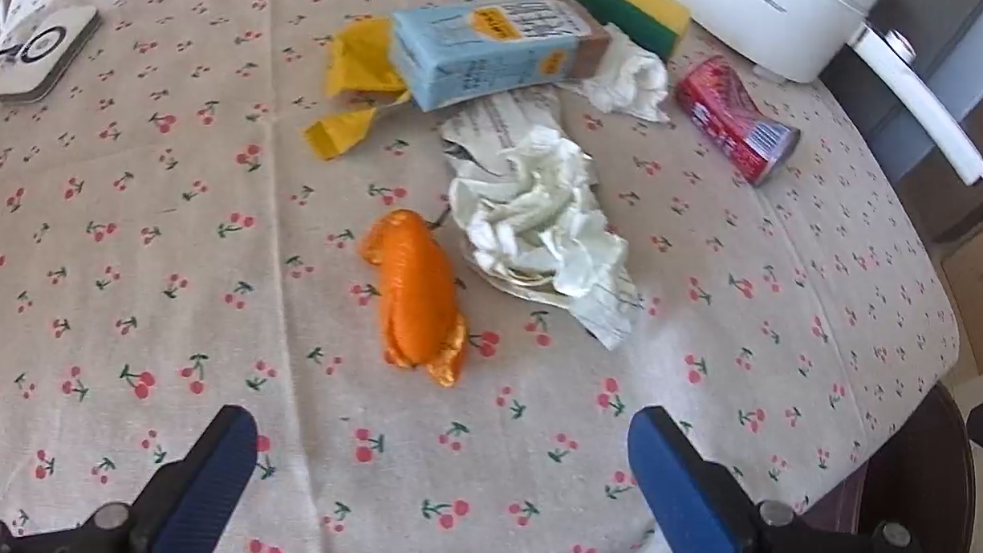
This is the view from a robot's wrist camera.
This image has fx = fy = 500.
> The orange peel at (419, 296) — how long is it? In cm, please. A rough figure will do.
7 cm
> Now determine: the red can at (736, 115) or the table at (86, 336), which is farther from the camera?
The red can
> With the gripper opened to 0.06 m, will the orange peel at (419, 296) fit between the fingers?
Yes
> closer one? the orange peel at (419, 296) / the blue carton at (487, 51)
The orange peel
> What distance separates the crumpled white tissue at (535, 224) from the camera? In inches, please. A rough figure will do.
8 in
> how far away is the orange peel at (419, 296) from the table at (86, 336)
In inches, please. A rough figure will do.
6 in
